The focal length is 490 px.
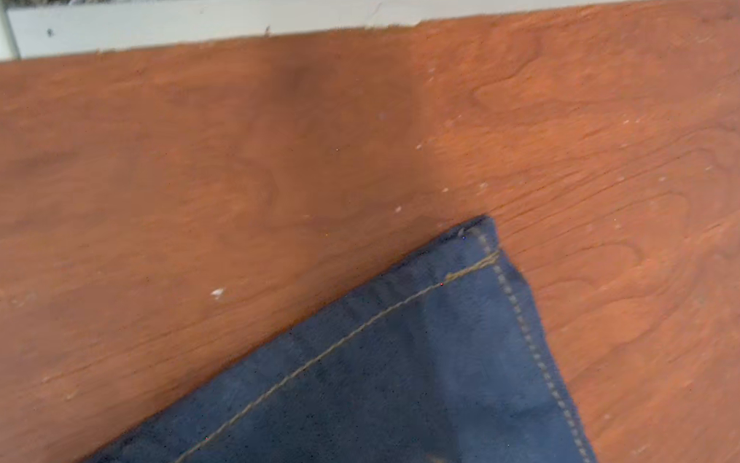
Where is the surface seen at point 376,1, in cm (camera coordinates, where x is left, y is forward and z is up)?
(-0.4, 20.6, 9.0)

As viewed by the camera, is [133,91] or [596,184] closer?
[133,91]

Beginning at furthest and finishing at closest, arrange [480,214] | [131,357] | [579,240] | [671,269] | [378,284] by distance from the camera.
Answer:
[671,269] → [579,240] → [480,214] → [378,284] → [131,357]

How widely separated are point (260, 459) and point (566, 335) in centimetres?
13.2

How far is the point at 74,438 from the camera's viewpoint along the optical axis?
13.8 centimetres

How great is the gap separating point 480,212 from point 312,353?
84mm

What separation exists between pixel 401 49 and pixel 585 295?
0.129 metres

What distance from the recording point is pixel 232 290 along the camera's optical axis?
0.156m

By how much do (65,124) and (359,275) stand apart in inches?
3.72

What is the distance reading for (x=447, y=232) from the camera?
0.608 ft

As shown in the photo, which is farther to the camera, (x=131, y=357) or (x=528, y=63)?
(x=528, y=63)

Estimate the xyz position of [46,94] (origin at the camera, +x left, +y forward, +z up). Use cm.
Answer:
(8.7, 14.3, 3.5)

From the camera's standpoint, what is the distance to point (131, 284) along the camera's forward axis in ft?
0.479

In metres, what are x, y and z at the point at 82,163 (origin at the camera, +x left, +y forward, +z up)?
(0.078, 0.145, 0.018)

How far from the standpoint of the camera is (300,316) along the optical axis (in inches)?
6.42

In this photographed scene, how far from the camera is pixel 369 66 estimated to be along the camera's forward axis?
0.596ft

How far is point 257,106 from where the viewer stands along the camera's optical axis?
0.164 m

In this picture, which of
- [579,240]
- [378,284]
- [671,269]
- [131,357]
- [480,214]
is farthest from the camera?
[671,269]

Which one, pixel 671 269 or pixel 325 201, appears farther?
pixel 671 269

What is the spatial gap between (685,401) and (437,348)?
0.155 metres

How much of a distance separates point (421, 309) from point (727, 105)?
0.802 feet

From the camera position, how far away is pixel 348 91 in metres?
0.177

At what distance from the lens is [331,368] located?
16.1 centimetres
